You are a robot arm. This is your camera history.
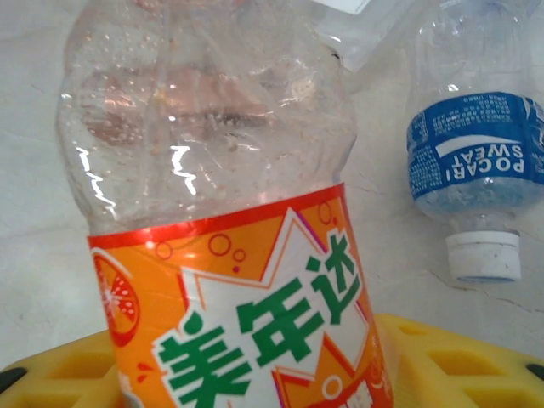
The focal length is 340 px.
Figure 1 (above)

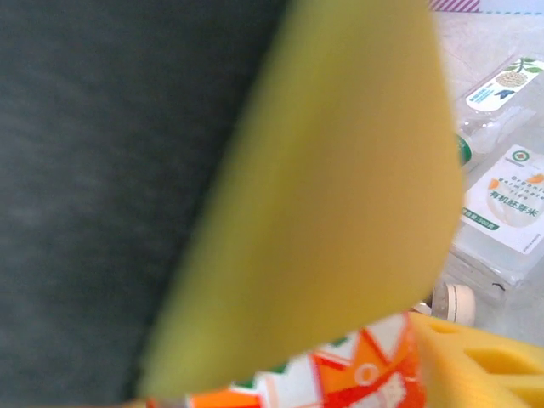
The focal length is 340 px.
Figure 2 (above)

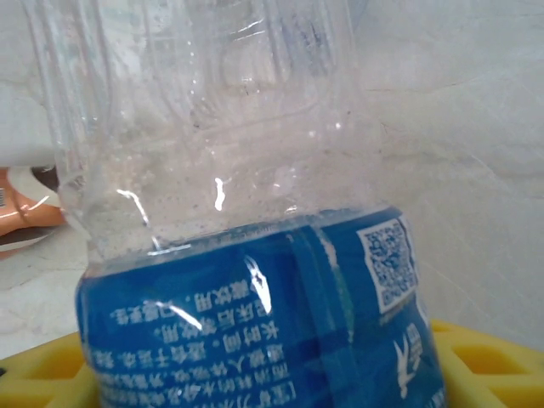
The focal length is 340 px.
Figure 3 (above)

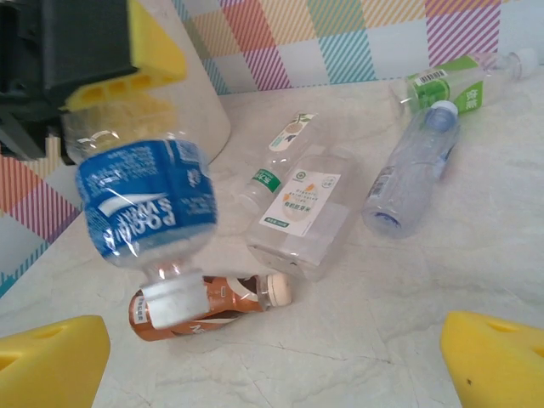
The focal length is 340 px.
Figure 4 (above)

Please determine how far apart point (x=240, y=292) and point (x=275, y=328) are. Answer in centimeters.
5.1 cm
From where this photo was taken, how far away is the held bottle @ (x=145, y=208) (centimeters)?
15.4 cm
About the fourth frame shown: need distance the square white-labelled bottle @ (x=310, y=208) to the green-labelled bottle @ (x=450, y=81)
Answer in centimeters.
23.2 cm
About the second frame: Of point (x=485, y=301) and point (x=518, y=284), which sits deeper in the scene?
point (x=485, y=301)
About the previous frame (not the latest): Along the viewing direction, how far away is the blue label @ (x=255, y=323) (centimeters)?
5.3 cm
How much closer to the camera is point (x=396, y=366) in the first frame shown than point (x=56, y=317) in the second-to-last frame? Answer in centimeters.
13.6 cm
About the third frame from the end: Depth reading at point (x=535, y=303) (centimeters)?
25.1 cm
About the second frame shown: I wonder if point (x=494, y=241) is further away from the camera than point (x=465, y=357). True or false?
true
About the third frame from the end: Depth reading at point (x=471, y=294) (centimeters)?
24.7 cm
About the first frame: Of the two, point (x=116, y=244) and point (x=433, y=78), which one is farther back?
point (x=433, y=78)
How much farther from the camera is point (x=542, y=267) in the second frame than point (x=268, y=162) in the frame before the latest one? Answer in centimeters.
4.4 cm
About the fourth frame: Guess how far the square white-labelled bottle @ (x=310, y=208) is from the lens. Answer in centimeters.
35.0 cm
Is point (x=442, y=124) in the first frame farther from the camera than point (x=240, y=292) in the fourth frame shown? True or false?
false
